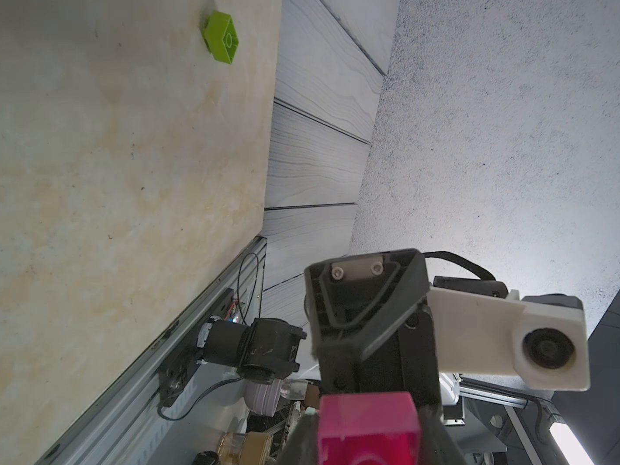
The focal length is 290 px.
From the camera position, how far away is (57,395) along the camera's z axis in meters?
0.26

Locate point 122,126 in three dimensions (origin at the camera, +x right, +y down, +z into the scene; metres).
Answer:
(-0.149, -0.079, 0.279)

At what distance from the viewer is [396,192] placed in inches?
28.17

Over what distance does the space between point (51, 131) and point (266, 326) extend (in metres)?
0.32

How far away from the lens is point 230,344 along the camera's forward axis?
45.8 centimetres

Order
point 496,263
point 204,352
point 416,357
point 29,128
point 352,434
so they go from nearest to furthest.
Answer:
point 352,434 → point 416,357 → point 29,128 → point 204,352 → point 496,263

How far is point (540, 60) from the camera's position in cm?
56.5

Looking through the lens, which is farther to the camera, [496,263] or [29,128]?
[496,263]

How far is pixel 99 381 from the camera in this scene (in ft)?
1.00

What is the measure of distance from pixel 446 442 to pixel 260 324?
0.41 meters

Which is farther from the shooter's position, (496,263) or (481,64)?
(496,263)

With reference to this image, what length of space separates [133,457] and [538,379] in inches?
17.78

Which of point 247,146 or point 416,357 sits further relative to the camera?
point 247,146

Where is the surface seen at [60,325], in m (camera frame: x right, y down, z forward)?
(-0.184, 0.067, 0.254)

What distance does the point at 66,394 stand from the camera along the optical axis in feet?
0.89

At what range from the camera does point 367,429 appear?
0.279ft

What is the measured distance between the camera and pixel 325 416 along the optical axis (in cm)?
9.2

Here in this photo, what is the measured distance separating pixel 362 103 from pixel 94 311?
1.879 feet

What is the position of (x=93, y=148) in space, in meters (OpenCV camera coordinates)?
(-0.156, -0.057, 0.256)

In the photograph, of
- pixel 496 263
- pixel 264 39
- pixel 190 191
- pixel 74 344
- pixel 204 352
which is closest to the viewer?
pixel 74 344

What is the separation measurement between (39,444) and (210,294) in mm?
257

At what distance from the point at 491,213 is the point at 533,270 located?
184 millimetres

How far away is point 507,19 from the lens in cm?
56.6
